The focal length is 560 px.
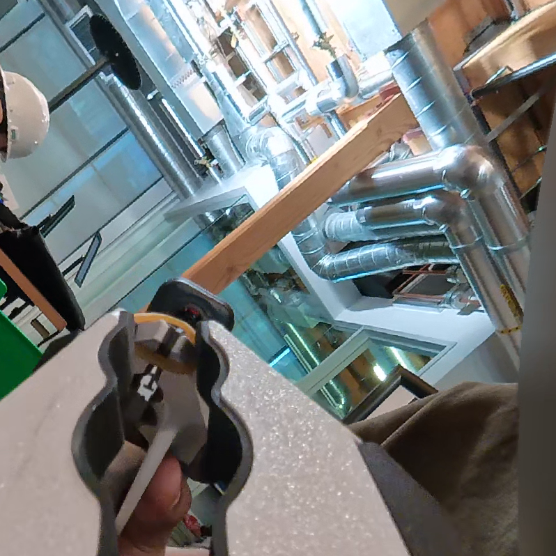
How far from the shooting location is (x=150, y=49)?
530.0cm

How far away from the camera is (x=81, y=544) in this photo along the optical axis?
6.7 cm

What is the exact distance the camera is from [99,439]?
93 mm

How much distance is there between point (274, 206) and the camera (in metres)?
3.116

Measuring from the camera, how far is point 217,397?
0.348 ft
